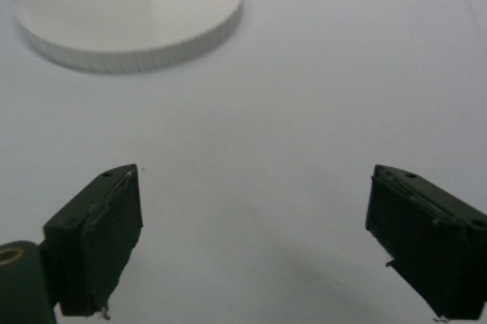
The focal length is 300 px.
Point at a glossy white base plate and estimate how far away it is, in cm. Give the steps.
Position in the image: (99, 36)
Edges: (28, 36), (227, 36)
Size in the image = 227 - 28 = 199 px
Actual size ≈ 13.3 cm
Distance = focal length * actual size / size in the image = 300 * 13.3 / 199 = 20.1 cm
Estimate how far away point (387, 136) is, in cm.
16.8
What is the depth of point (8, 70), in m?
0.190
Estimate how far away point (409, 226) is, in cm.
7.4
